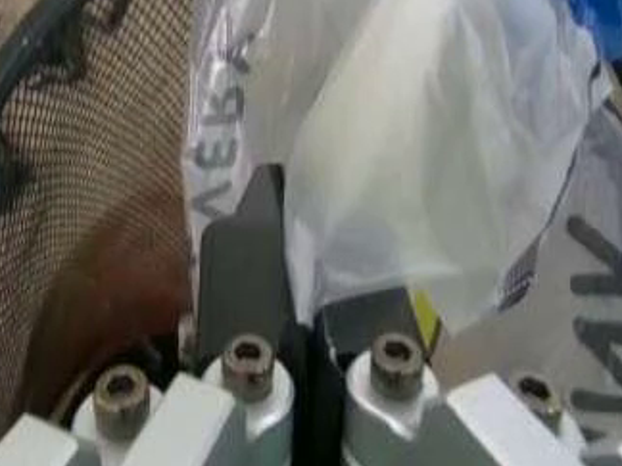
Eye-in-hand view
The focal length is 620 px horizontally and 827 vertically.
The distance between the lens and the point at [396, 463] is ninety-three millimetres.
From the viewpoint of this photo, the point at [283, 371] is ninety-six millimetres away.
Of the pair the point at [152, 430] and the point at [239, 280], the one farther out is the point at [239, 280].
